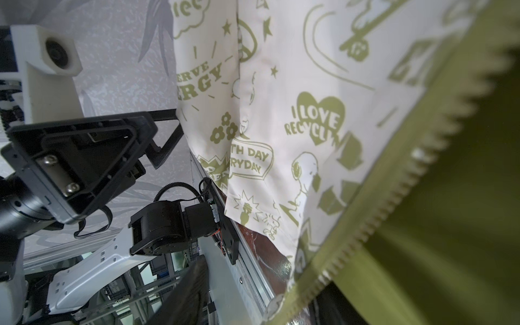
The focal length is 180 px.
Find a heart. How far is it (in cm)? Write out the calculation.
Location: (322, 116)
Edges: (314, 143), (322, 99)
Size in pixels = sqrt((322 - 314)^2 + (143 - 99)^2) = 45 px
Actual size ≈ 2.5 cm
Distance from the camera = focal length * actual size / size in pixels = 180 * 2.5 / 45 = 10.0 cm
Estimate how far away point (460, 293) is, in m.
0.07
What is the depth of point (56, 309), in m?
0.30
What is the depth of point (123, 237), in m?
0.32
